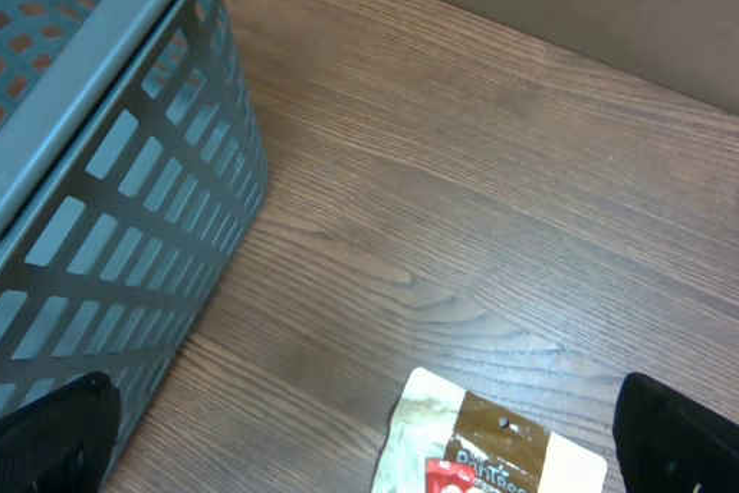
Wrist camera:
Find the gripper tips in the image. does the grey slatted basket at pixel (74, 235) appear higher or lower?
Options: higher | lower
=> higher
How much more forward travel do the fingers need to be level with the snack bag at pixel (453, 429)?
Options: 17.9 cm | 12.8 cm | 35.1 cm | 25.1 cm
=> 17.9 cm
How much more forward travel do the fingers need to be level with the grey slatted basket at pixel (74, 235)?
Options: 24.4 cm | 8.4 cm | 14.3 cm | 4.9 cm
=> 8.4 cm
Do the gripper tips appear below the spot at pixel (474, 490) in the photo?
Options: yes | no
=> no
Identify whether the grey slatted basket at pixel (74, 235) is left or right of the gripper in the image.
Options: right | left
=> left
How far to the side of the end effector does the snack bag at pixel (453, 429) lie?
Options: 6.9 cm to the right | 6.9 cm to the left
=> 6.9 cm to the right
